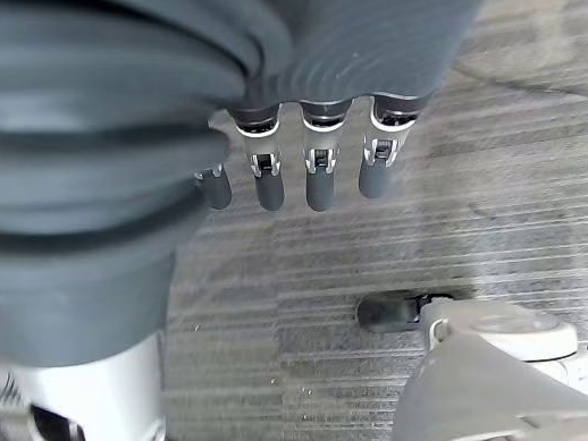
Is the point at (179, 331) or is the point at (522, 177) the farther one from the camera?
The point at (179, 331).
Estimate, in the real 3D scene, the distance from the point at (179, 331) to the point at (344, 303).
12.5 in.
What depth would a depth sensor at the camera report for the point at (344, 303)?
23.8 in.
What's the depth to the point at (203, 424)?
25.3 in.
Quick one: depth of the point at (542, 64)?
22.6 in.
